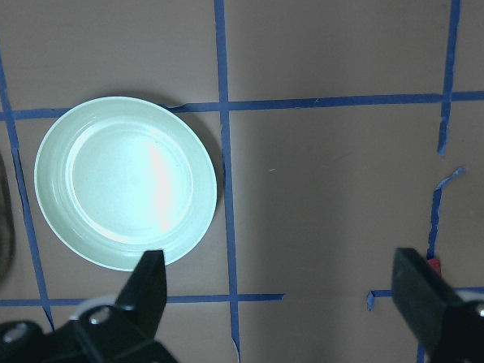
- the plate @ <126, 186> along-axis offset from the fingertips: 26.3 cm
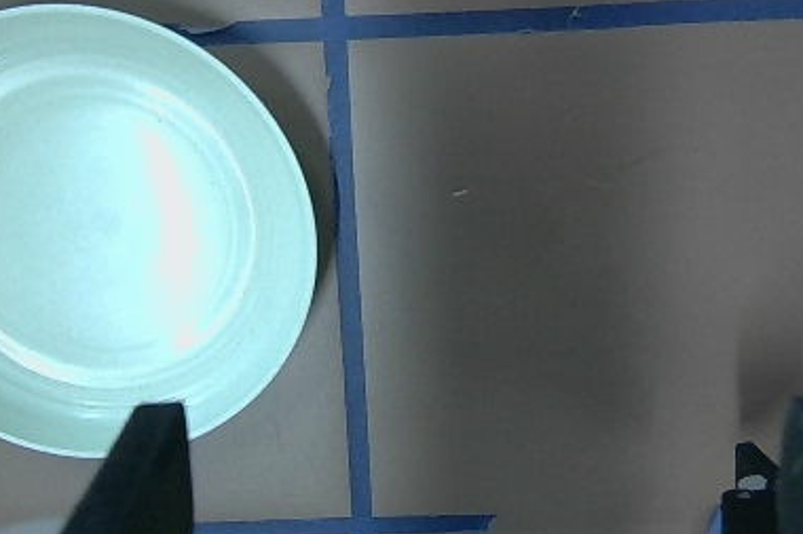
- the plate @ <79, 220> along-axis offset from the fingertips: 26.4 cm
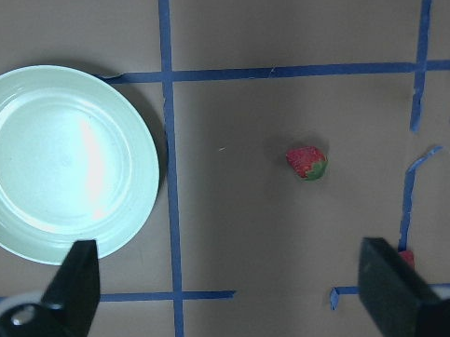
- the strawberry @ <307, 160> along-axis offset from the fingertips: 24.7 cm
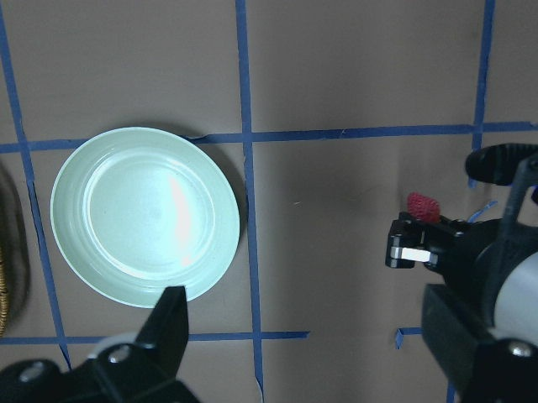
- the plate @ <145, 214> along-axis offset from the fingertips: 26.2 cm
